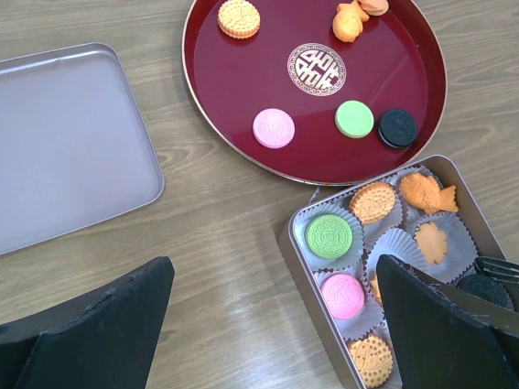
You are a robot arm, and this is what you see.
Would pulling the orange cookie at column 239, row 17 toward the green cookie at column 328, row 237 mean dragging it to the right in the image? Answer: Yes
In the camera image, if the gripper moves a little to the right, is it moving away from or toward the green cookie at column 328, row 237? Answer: Toward
